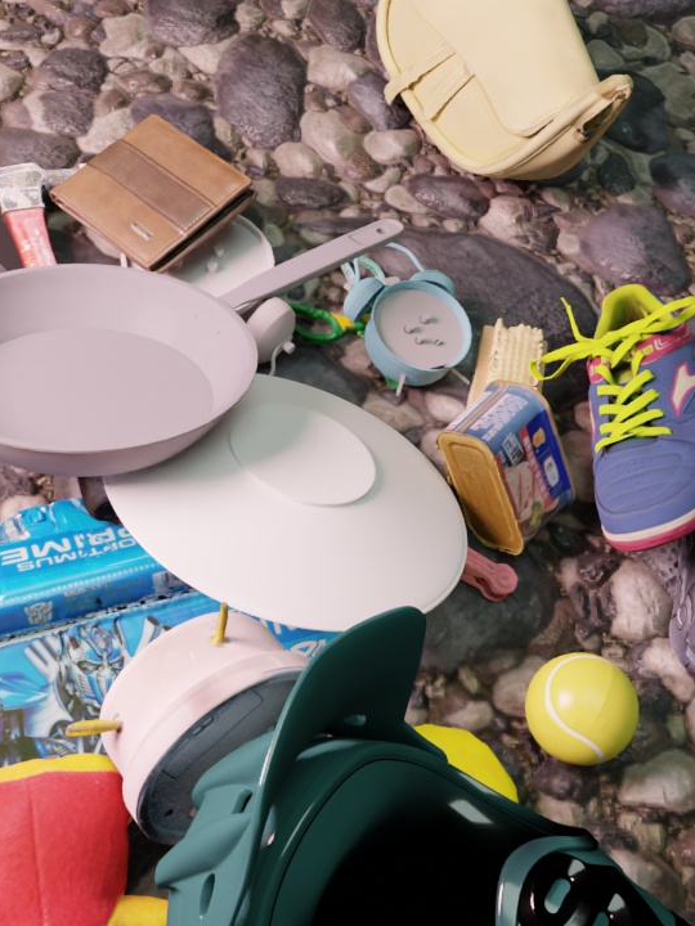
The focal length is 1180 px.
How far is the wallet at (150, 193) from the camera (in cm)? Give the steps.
Edge pixels: (50, 195), (249, 179)
Physical size ≈ 13.9 cm
Size in the image = √((249 - 50)² + (195 - 179)²) = 200 px
Depth = focal length × physical size / size in the image = 1180 × 13.9 / 200 = 82.0 cm
